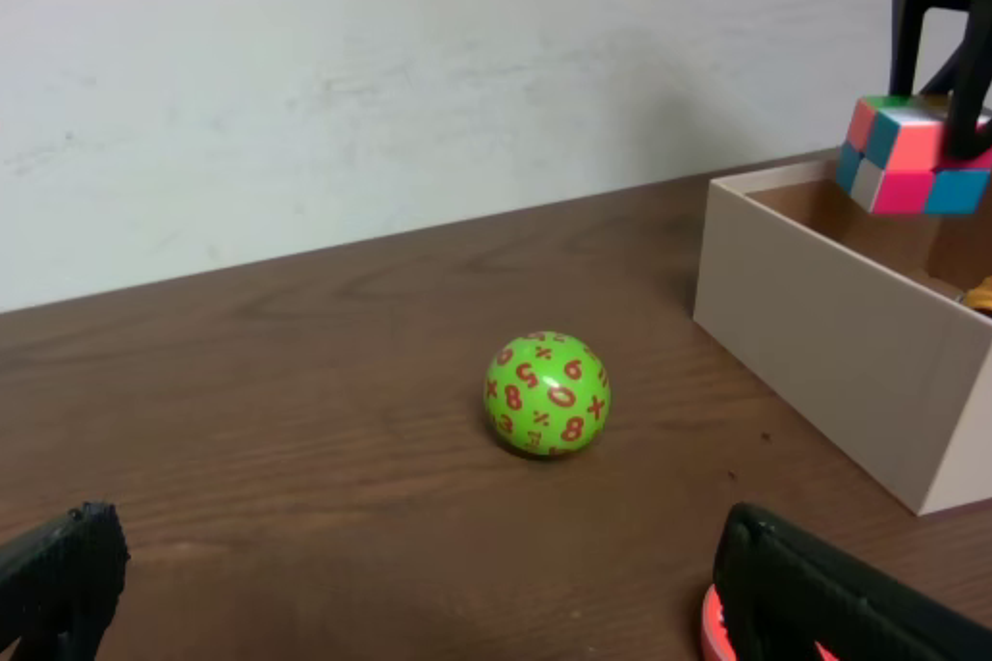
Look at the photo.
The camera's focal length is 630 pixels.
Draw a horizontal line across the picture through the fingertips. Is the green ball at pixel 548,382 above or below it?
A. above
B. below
A
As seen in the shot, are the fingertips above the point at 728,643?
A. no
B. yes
B
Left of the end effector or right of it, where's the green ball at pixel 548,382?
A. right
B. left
A
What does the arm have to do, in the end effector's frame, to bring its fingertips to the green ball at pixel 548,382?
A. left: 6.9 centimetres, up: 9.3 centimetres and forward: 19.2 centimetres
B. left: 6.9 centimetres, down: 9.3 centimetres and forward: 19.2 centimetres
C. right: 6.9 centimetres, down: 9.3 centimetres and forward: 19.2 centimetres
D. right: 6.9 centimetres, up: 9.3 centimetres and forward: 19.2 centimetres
C
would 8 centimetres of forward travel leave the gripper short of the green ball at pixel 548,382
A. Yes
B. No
A
